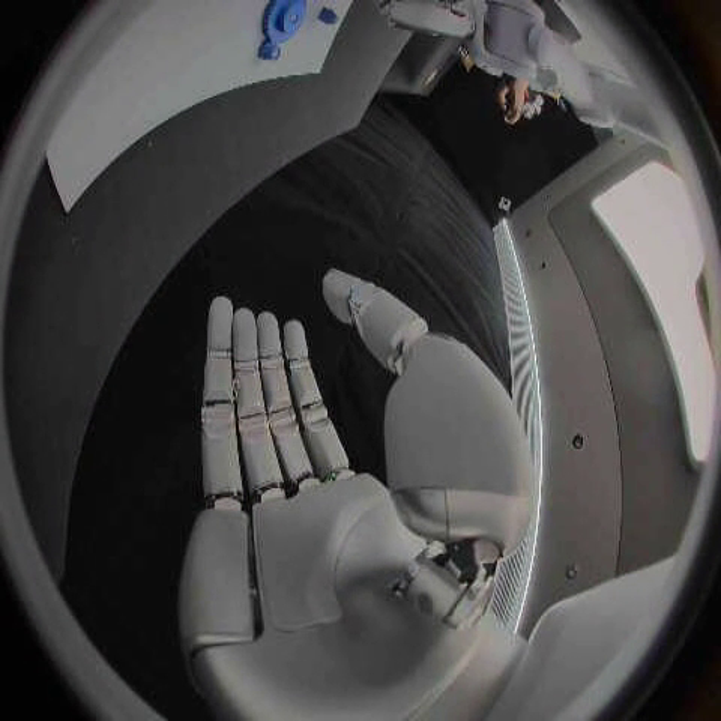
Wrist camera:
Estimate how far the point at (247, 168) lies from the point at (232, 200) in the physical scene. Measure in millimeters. About 53 millimeters.
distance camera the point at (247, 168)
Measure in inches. About 10.3 inches.
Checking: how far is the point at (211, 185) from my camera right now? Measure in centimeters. About 20.7 centimeters.
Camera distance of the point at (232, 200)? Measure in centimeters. About 28.1 centimeters.
